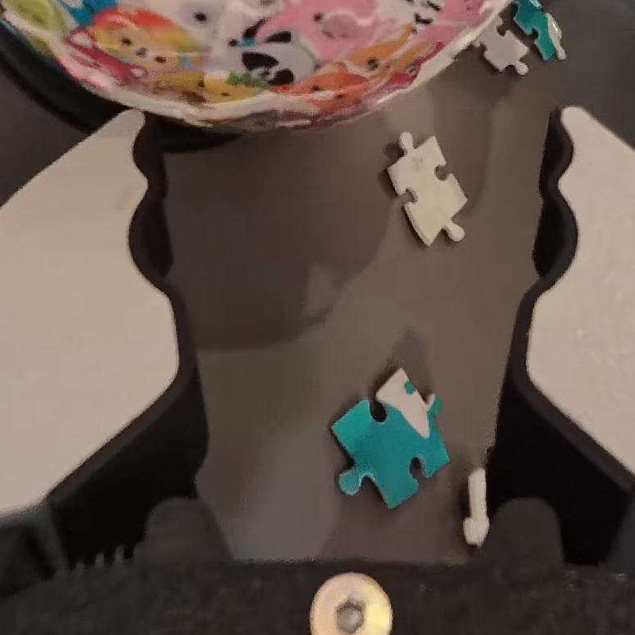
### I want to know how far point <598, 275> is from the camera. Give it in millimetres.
84 millimetres

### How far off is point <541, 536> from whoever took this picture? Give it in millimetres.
62 millimetres

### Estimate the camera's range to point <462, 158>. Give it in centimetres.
23.0 centimetres

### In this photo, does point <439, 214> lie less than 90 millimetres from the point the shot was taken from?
No

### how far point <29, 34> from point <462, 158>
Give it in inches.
6.4 inches

